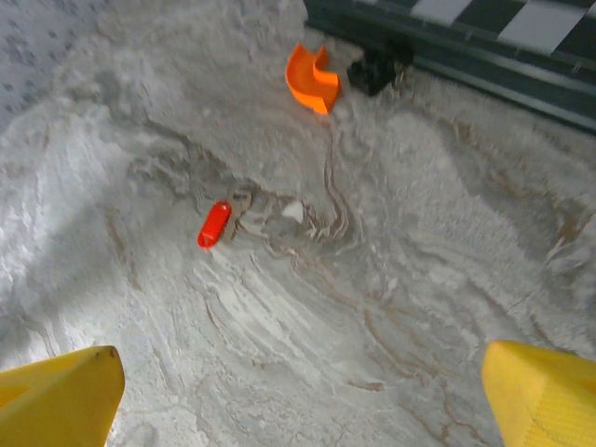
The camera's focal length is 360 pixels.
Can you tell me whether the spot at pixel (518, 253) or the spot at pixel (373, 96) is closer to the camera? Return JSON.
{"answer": "spot at pixel (518, 253)"}
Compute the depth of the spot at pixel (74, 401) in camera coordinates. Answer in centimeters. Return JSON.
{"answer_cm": 7.6}
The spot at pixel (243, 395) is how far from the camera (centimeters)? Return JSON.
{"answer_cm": 26.6}
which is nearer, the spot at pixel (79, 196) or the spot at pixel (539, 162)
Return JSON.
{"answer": "spot at pixel (539, 162)"}
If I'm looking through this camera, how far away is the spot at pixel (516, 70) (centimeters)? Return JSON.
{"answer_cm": 25.7}
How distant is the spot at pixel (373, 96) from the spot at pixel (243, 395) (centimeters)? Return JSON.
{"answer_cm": 27.8}
